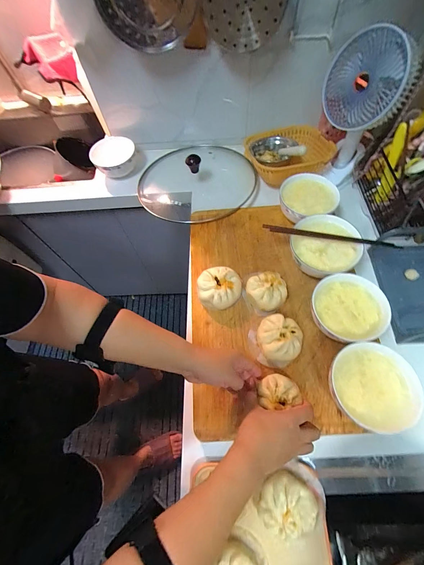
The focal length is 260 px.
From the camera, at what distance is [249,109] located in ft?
2.619

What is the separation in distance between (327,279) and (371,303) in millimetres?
85

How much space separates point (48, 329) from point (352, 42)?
0.723 m

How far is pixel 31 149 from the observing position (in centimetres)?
104.5

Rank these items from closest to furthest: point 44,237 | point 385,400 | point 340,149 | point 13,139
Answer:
point 385,400 → point 340,149 → point 44,237 → point 13,139

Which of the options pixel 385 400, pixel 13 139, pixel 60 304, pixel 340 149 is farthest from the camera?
pixel 13 139

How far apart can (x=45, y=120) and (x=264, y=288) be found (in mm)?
1053

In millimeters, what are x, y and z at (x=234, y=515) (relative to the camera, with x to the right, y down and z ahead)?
(24, 253, 281)

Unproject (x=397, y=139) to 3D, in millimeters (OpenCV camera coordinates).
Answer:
(371, -287, 518)

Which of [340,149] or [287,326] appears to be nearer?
[287,326]

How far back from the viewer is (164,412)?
1.199 metres

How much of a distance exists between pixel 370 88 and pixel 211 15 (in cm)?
33.4

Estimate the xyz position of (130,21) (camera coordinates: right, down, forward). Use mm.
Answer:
(-156, -498, 493)

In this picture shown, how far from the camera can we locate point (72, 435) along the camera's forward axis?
65.9 cm

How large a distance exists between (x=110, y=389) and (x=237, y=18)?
96.7 cm

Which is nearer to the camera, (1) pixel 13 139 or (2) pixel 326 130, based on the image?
(2) pixel 326 130

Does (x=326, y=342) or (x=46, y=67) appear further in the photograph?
(x=46, y=67)

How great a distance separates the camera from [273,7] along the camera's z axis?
489 mm

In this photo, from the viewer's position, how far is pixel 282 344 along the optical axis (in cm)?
44.6

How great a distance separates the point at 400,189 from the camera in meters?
0.557

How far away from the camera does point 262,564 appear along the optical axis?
35.9cm

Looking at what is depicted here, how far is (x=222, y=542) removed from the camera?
265 mm

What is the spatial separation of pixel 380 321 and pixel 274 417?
25.4 centimetres
